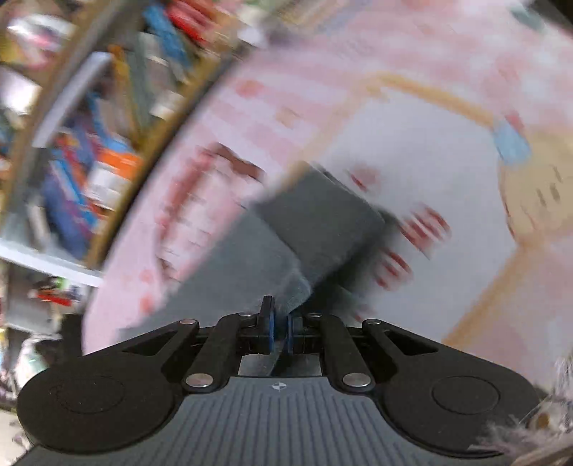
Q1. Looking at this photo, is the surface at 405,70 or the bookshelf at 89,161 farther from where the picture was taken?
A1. bookshelf at 89,161

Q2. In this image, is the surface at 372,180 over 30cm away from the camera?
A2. No

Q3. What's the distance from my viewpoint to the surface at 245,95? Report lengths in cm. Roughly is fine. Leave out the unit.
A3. 38

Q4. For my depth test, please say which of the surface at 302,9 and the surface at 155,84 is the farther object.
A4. surface at 155,84

